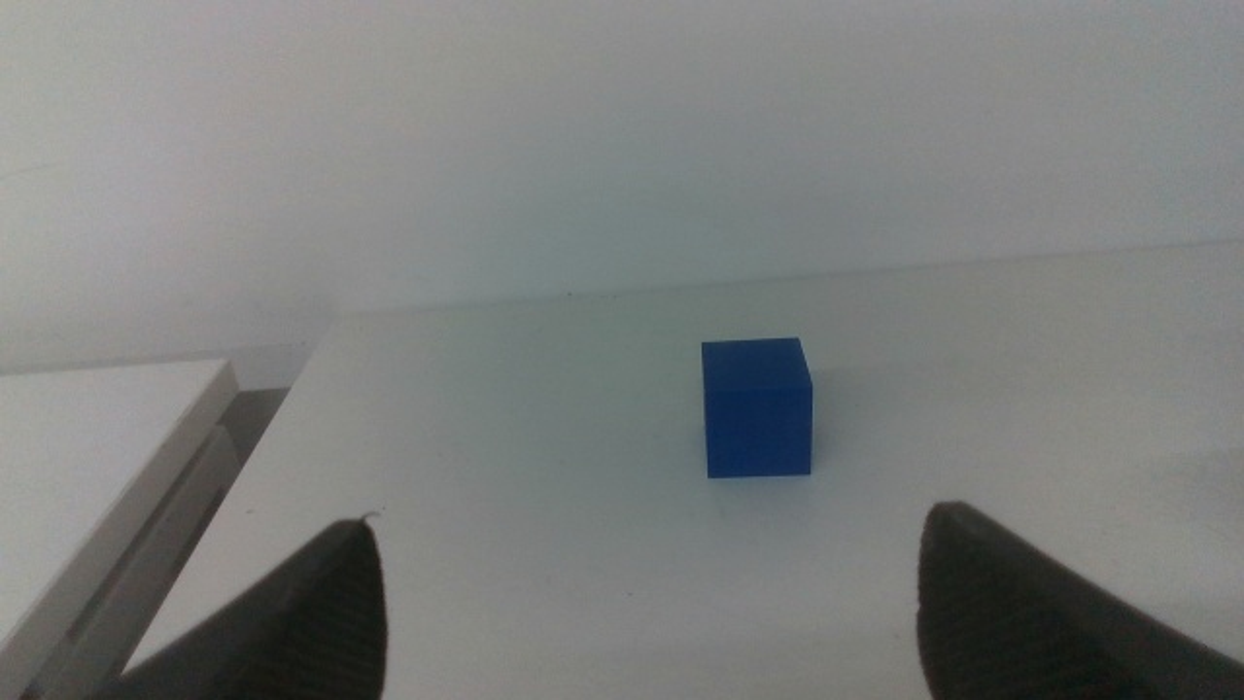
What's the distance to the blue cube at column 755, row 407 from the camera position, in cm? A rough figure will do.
Around 40 centimeters
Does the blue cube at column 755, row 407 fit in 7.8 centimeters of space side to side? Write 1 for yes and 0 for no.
1
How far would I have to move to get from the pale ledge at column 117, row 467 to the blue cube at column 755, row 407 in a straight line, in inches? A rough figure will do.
Around 14 inches
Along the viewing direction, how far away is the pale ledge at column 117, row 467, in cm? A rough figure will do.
Around 49 centimeters
